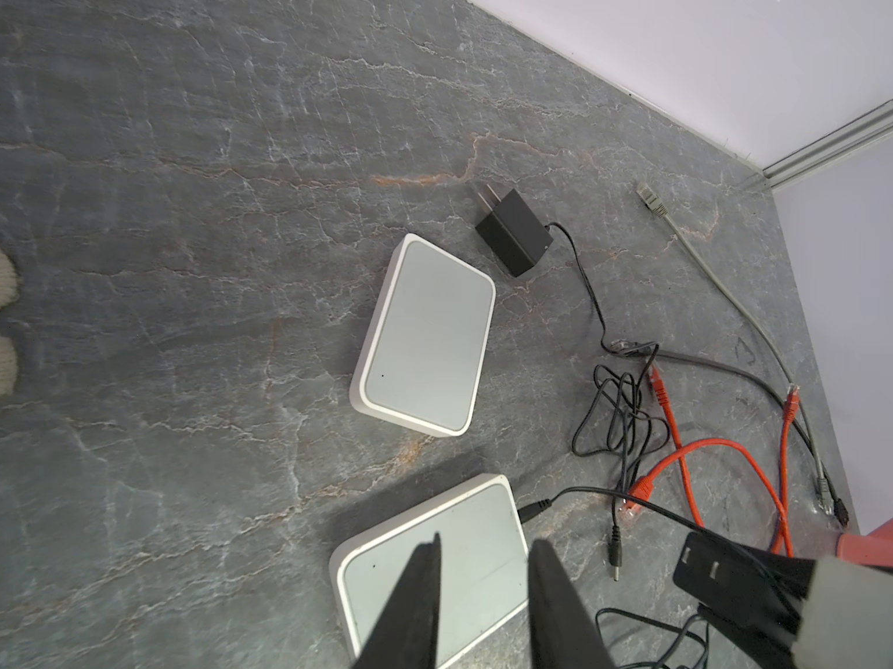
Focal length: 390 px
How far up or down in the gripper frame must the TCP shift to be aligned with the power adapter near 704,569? down 0.084m
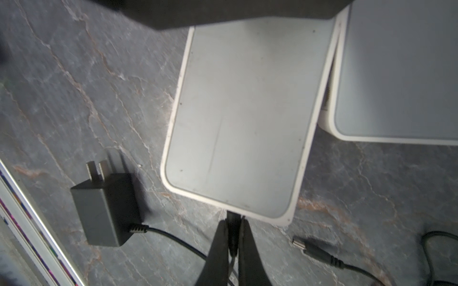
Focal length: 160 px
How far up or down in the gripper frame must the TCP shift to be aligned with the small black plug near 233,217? up 0.014m
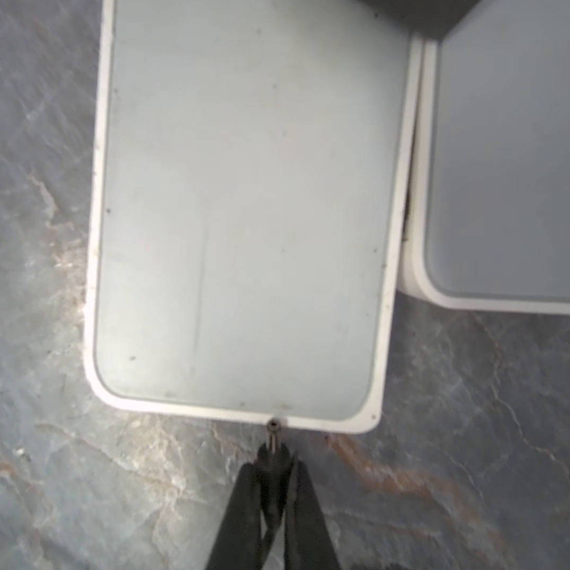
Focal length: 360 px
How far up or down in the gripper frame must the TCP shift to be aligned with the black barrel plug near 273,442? up 0.007m
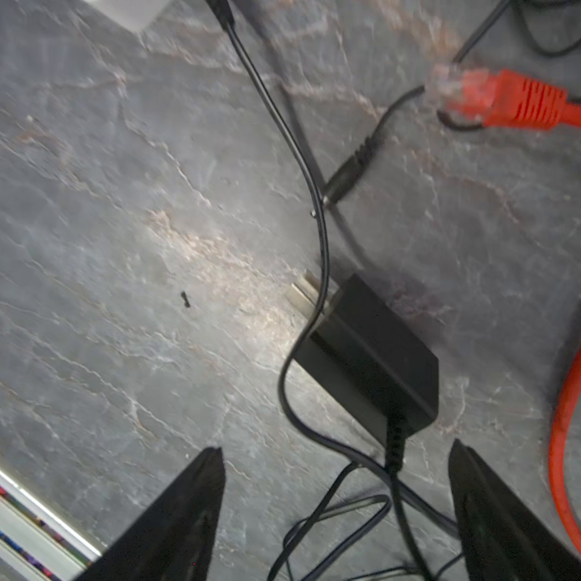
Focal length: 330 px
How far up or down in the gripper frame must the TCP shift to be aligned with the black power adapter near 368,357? up 0.019m
